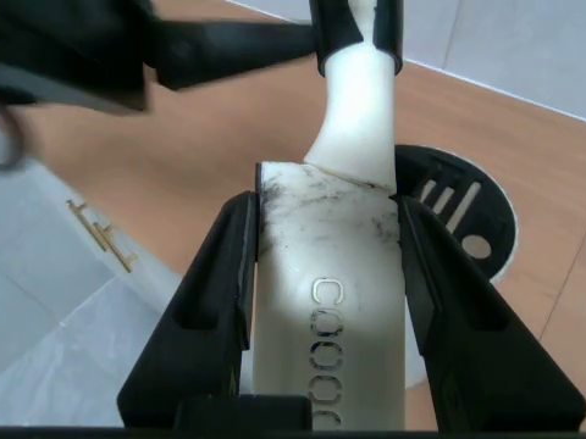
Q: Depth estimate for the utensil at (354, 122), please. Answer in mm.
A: About 152 millimetres.
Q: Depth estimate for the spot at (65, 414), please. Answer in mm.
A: About 1185 millimetres.
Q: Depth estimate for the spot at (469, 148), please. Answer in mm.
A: About 586 millimetres.
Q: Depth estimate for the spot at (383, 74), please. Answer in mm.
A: About 158 millimetres.
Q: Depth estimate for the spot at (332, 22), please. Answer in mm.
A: About 160 millimetres.
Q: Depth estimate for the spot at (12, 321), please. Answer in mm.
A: About 1139 millimetres.
